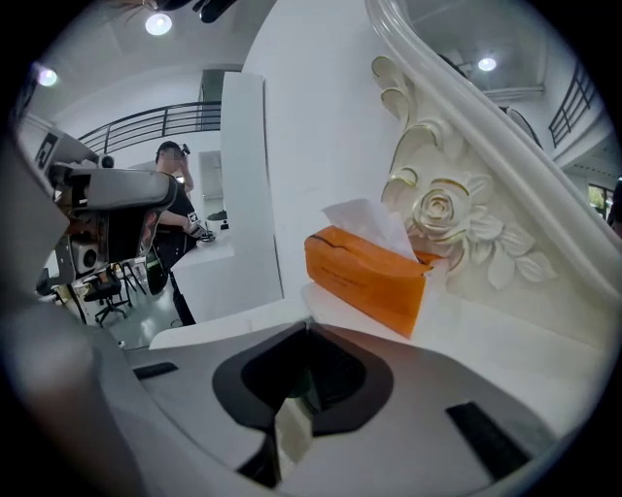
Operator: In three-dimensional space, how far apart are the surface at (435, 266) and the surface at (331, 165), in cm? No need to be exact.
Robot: approx. 29 centimeters
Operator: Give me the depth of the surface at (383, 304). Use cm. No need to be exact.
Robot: approx. 11 centimeters
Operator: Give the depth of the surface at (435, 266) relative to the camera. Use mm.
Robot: approx. 106 millimeters
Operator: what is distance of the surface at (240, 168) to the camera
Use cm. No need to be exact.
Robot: approx. 67 centimeters
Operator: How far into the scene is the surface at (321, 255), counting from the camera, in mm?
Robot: approx. 171 millimeters
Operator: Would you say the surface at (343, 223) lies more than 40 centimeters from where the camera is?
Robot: no
